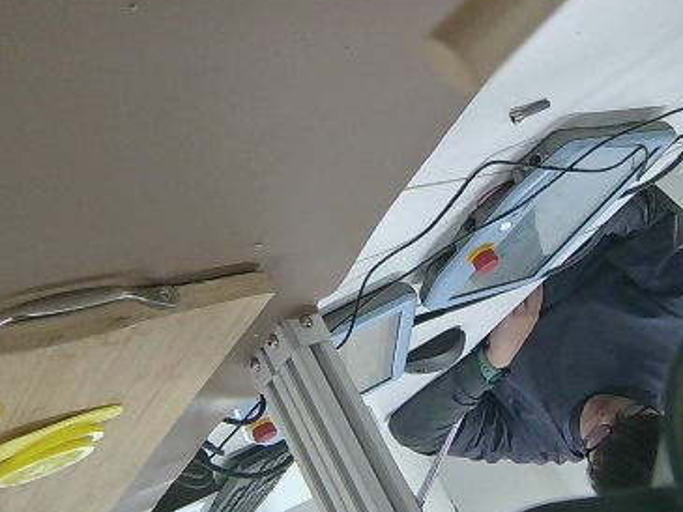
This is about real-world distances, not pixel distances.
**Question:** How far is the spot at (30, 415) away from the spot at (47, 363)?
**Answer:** It comes to 6.2 cm.

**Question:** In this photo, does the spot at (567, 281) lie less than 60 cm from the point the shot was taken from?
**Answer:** no

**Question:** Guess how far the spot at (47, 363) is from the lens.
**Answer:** Maybe 44.9 cm.

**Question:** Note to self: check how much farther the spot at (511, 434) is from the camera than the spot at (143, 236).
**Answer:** Around 123.0 cm, I think.

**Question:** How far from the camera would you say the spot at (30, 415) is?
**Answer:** 49.6 cm, roughly.

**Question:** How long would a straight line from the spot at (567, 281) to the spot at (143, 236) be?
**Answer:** approx 123.5 cm

